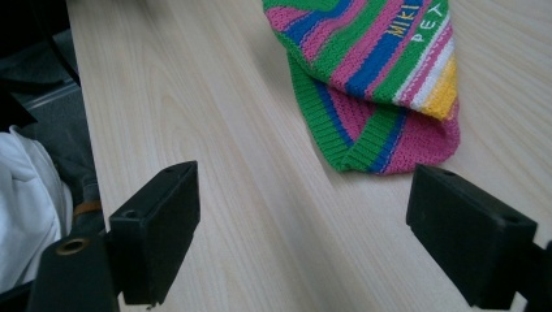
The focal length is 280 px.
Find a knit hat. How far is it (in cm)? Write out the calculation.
Location: (370, 47)
Opposite edges: (293, 87), (455, 87)
Size in pixels = 455 - 293 = 162 px
Real size ≈ 10.9 cm
Depth = focal length * real size / size in pixels = 280 * 10.9 / 162 = 18.8 cm
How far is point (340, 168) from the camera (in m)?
0.178
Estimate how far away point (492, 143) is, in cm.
18.1
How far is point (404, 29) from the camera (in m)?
0.214
